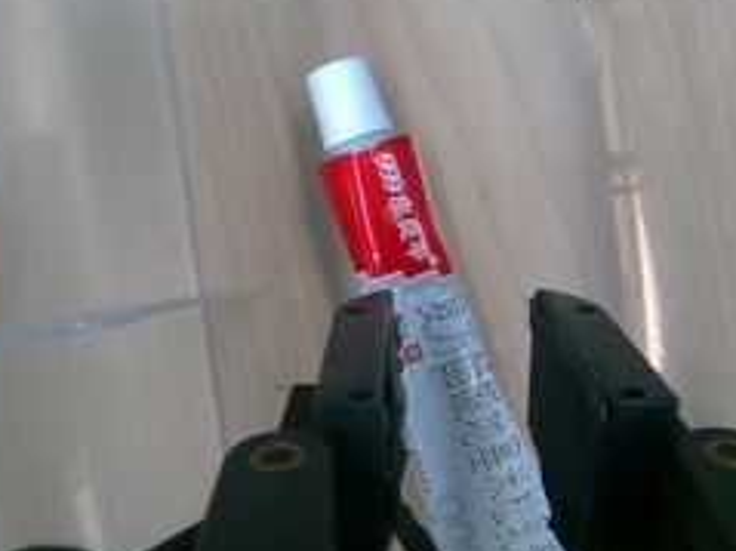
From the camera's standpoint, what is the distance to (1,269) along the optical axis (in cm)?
15.9

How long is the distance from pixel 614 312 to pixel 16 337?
0.14m

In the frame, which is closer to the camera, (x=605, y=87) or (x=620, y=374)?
(x=620, y=374)

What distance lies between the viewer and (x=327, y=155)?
14.3 centimetres

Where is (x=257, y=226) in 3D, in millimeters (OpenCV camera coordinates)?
(-25, -11, 157)

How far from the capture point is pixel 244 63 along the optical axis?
156 mm

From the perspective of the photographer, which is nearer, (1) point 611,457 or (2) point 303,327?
(1) point 611,457

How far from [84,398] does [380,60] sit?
105mm

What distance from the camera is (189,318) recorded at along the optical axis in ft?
0.52

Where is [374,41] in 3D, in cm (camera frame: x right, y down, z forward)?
(0.2, -5.3, 15.5)

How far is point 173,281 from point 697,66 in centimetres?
13.2

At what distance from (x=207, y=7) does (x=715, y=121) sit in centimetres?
12.0

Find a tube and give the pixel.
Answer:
[426,346]

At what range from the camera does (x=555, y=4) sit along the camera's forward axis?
0.15 m

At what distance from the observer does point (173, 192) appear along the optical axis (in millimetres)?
158

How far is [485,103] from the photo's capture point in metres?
0.15

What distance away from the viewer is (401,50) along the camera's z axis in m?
0.15
